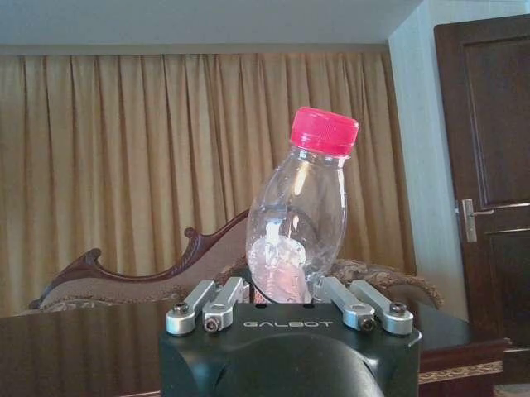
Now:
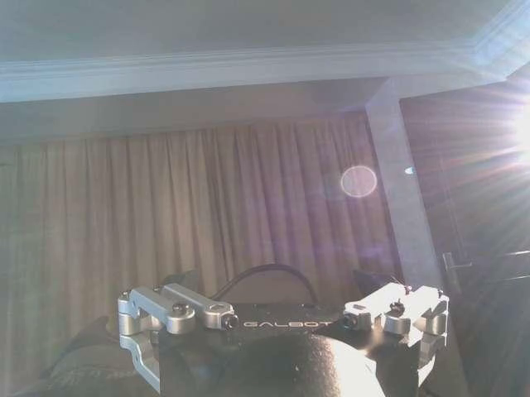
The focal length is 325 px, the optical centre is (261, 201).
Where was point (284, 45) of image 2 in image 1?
out of view
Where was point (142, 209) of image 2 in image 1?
[135, 140]
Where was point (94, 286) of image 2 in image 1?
[83, 219]
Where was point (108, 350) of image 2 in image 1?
[101, 283]
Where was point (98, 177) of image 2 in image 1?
[86, 100]
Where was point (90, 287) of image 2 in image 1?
[79, 220]
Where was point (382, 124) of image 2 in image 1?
[407, 59]
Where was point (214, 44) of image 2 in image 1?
out of view
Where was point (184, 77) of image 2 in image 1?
out of view
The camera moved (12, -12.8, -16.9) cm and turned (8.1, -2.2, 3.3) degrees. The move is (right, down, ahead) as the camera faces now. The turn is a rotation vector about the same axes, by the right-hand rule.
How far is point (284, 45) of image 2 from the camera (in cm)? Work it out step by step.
In image 1: out of view, so can't triangulate
Estimated depth ≈ 213.0 cm
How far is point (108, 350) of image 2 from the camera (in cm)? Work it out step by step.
In image 1: (101, 283)
Lens distortion: small
Without the rotation = (101, 283) rotated by (-8.1, 2.2, -3.3) degrees = (115, 341)
Parallax in y = 341 − 350 = -9 px, too small to triangulate
Estimated depth ≈ 190.9 cm
